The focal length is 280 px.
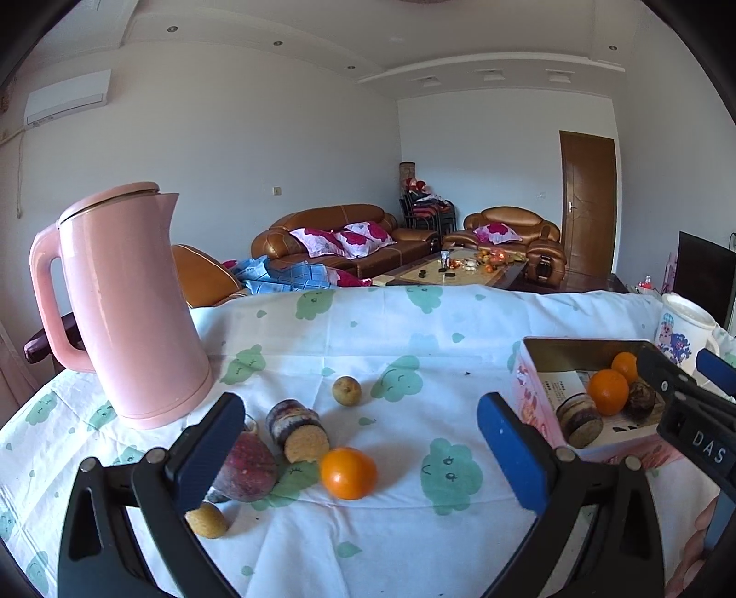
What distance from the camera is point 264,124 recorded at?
2.299 metres

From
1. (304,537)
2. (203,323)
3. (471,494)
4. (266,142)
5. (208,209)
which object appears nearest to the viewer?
(304,537)

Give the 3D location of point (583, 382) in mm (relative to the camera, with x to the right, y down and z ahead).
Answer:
(245, 75, 229)

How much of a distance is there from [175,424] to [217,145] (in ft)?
8.786

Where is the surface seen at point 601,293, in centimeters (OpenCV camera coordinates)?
(35.5, -3.2, 30.0)

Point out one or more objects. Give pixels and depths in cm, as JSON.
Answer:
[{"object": "dark reddish fruit", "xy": [245, 467], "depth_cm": 14.1}, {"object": "small tan fruit", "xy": [206, 520], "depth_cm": 12.0}]

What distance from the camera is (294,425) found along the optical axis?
0.186m

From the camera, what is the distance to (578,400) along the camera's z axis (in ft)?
0.551

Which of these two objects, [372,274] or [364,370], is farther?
[372,274]

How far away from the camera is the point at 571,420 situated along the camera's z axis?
0.163 metres

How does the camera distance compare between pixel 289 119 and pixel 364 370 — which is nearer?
pixel 364 370

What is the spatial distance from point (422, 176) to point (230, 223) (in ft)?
10.544

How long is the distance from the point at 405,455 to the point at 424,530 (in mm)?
66

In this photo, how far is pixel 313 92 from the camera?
2.610 meters

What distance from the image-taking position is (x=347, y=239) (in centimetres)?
264.0

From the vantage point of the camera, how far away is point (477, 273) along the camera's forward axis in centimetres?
172.4

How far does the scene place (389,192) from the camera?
13.440 ft

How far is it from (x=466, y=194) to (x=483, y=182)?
0.338 m
